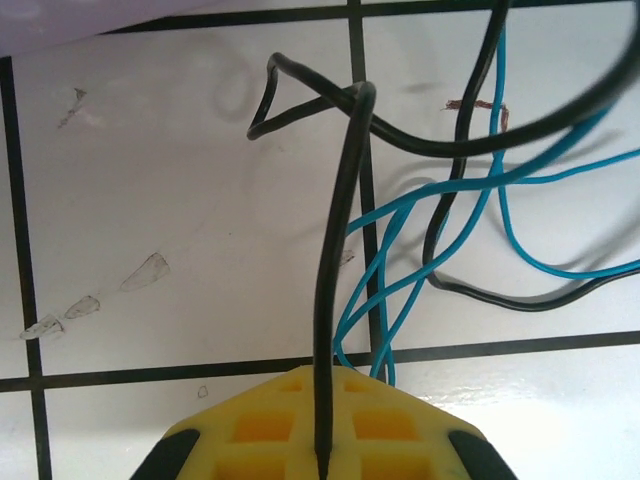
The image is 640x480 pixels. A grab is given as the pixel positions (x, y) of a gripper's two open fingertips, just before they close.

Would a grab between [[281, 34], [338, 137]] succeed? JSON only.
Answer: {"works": false, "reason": "slips"}

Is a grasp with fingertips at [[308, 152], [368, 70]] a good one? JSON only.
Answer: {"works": true}

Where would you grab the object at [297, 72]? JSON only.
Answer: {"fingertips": [[273, 121], [349, 51]]}

